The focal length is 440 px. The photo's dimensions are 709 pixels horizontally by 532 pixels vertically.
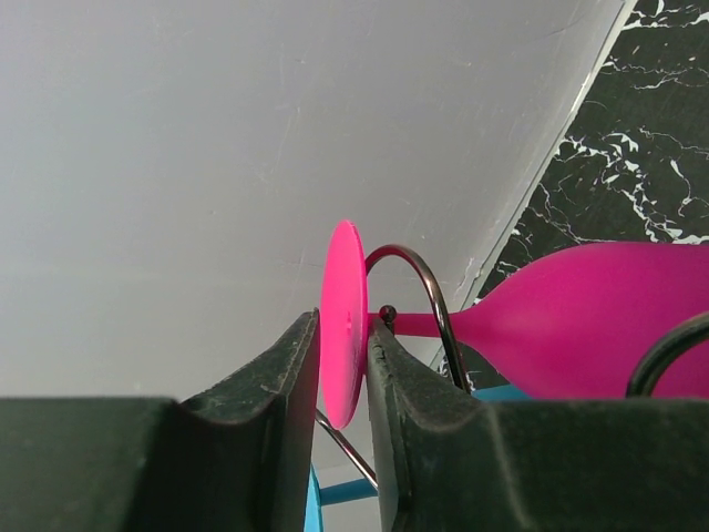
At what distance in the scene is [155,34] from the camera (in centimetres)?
33.7

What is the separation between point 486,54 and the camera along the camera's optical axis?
0.425 m

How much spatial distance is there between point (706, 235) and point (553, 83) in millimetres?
216

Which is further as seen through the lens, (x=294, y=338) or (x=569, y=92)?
(x=569, y=92)

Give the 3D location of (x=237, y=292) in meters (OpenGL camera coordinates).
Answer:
(-0.124, -0.026, -0.495)

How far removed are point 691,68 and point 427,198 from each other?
0.257 metres

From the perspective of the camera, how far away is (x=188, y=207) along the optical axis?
423mm

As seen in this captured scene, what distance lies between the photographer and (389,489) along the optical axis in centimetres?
7.7

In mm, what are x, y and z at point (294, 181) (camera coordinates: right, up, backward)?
(-53, 89, -441)

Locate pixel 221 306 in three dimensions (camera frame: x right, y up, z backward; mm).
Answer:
(-144, -43, -499)

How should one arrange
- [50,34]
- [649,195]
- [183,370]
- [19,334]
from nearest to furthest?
1. [50,34]
2. [649,195]
3. [19,334]
4. [183,370]

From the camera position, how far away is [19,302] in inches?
16.59

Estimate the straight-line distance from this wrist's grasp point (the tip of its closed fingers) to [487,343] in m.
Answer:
0.067

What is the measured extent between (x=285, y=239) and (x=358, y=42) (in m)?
0.208

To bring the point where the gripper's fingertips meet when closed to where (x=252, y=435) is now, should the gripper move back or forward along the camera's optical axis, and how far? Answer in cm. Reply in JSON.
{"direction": "back", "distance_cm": 9.5}

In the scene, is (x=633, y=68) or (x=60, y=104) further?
(x=633, y=68)

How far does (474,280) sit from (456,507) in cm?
55.8

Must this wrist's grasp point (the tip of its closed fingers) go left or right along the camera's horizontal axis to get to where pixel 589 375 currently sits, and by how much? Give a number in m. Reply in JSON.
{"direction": "right", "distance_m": 0.097}

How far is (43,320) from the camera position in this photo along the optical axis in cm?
44.0

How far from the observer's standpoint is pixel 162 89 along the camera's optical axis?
1.179 ft

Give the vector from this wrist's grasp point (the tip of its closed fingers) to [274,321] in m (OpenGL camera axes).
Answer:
(-0.087, -0.046, -0.387)

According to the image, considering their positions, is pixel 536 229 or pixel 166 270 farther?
pixel 536 229

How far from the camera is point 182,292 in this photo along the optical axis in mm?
473

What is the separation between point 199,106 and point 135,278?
0.623 ft

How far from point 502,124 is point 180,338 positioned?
437 millimetres

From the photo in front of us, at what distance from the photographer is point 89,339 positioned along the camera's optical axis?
0.468 m

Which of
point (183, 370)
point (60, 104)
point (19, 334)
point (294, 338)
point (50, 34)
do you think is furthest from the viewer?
point (183, 370)
